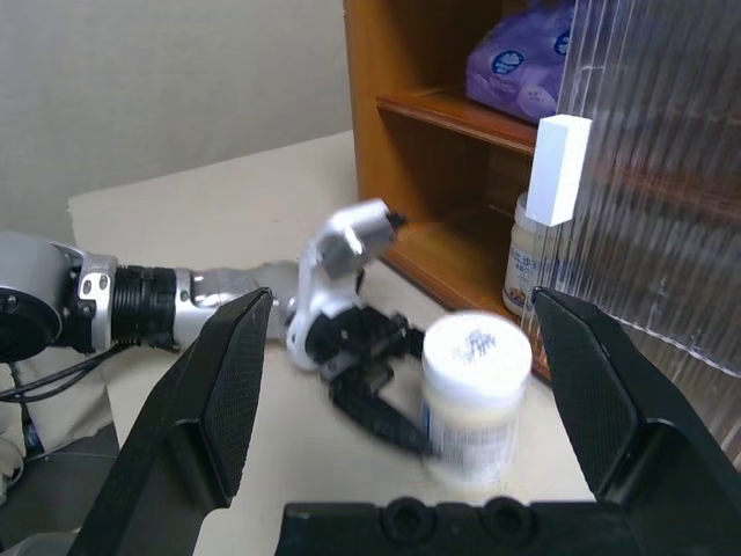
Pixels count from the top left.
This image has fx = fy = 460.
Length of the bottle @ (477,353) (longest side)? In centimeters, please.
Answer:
9.7 centimeters.
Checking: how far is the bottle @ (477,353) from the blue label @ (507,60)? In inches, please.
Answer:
7.2 inches.
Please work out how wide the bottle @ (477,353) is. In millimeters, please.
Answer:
46 millimeters.
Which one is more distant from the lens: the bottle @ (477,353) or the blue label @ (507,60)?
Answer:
The blue label.
